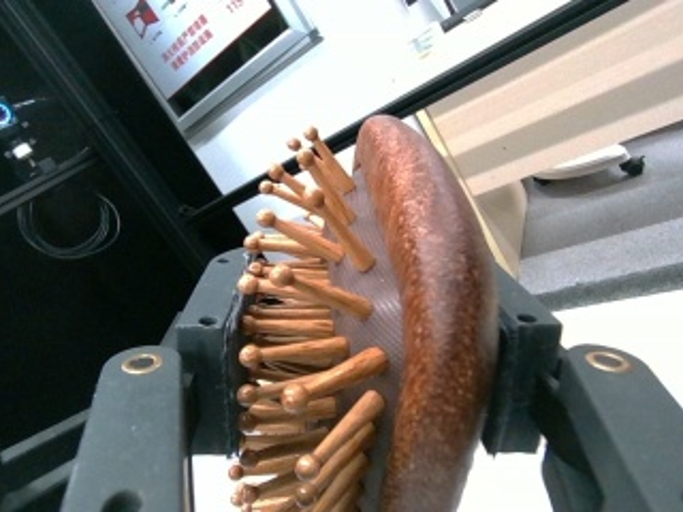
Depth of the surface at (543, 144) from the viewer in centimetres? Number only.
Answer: 121.3
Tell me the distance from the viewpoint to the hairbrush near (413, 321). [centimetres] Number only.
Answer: 7.1
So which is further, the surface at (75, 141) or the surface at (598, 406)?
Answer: surface at (75, 141)
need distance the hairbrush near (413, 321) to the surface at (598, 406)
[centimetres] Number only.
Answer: 2.7
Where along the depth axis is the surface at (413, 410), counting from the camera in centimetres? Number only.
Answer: 6.7
